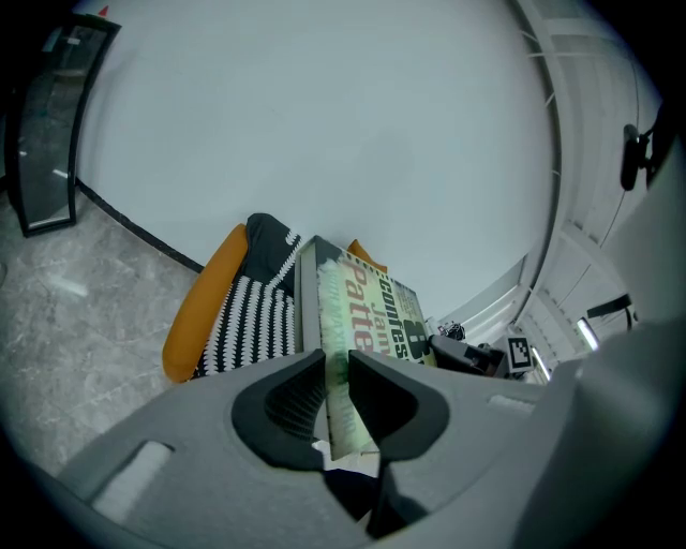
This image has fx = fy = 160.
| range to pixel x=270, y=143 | 53 centimeters |
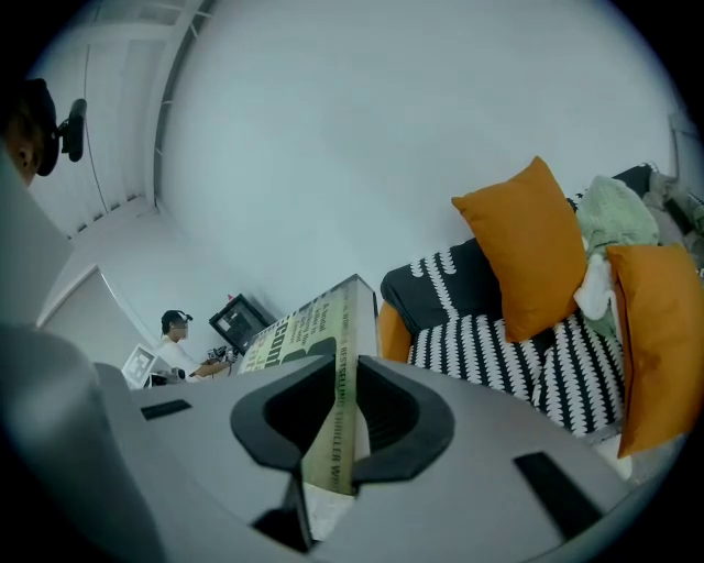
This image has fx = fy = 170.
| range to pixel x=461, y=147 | 41 centimeters |
